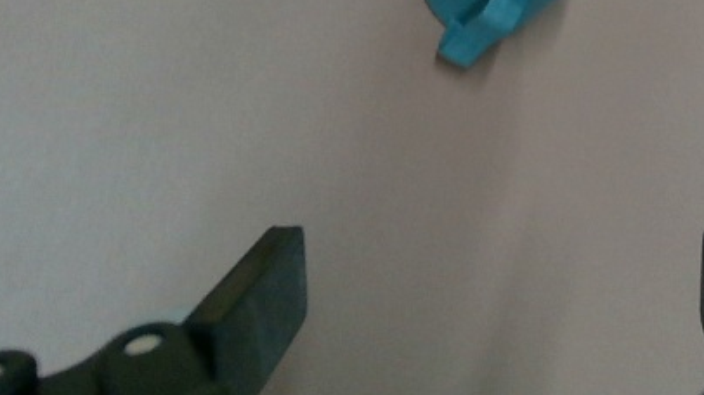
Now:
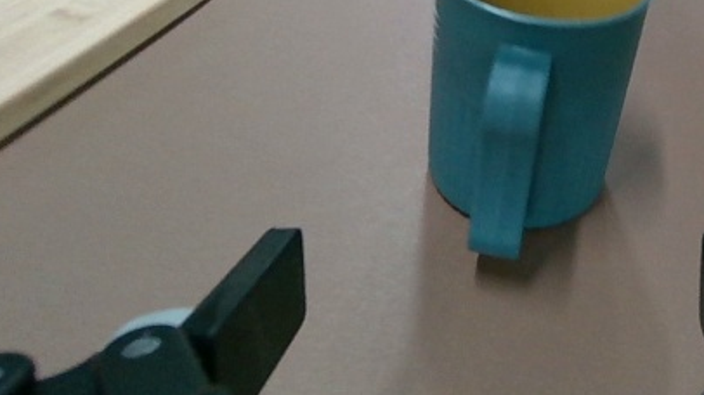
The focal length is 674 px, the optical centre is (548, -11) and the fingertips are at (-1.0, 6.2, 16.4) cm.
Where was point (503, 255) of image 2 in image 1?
[459, 63]
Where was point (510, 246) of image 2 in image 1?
[465, 62]
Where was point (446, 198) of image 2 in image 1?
[428, 3]
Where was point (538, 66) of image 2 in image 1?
out of view
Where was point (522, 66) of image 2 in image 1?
out of view
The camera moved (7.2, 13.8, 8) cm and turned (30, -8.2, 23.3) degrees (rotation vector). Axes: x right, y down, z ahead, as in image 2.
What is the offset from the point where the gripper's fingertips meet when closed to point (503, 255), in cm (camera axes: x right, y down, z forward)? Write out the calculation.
In image 1: (459, 63)
Lens distortion: small
Without the rotation = (459, 63) rotated by (-30, 8.2, -23.3) degrees = (675, 489)
Parallax in y = 489 − 255 = 234 px
Pixels from centre = 489 − (-11) = 500 px
Depth = (focal length × move down − pixels from centre × move ahead) / parallax = (674 × 13.8 − 500 × 8) / 234 = (9301.2 − 4000) / 234 = 5301.2 / 234 = 22.7 cm
Right of the camera = (x − centre x) × depth / focal length = (503 − 548) × 22.7 / 674 = -1.5 cm
Down from the camera = (y − centre y) × depth / focal length = (255 − (-11)) × 22.7 / 674 = 9.0 cm
Offset = (right, down, depth) − fingertips = (-1.5, 9.0, 22.7) − (-1.0, 6.2, 16.4) = (-0.5, 2.8, 6.3) cm
Is that point where the fingertips would close? no
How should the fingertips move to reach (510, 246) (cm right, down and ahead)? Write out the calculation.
In image 1: (465, 62)
Lens distortion: small
Without the rotation = (465, 62) rotated by (-30, 8.2, -23.3) degrees = (681, 484)
Parallax in y = 484 − 246 = 238 px
Pixels from centre = 484 − (-11) = 495 px
Depth = (focal length × move down − pixels from centre × move ahead) / parallax = (674 × 13.8 − 495 × 8) / 238 = (9301.2 − 3960) / 238 = 5341.2 / 238 = 22.4 cm
Right of the camera = (x − centre x) × depth / focal length = (510 − 548) × 22.4 / 674 = -1.3 cm
Down from the camera = (y − centre y) × depth / focal length = (246 − (-11)) × 22.4 / 674 = 8.5 cm
Offset = (right, down, depth) − fingertips = (-1.3, 8.5, 22.4) − (-1.0, 6.2, 16.4) = (-0.3, 2.3, 6.0) cm
Is that point where the fingertips would close? no
